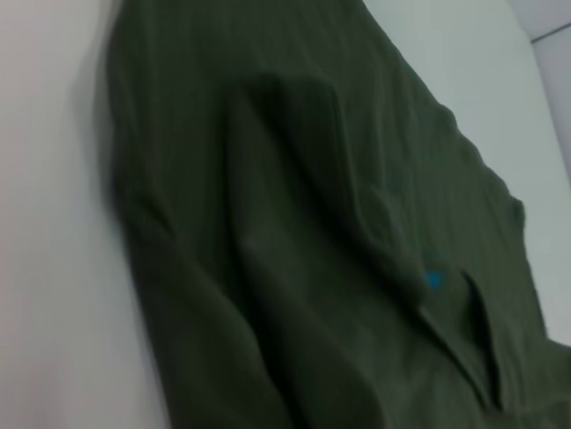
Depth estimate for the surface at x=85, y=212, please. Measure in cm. 23.0 cm
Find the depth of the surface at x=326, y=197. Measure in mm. 340 mm
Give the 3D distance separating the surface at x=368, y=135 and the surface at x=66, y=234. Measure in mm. 258 mm
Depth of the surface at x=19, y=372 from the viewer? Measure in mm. 191 mm
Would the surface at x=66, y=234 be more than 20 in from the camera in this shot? no
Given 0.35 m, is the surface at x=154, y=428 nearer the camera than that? yes
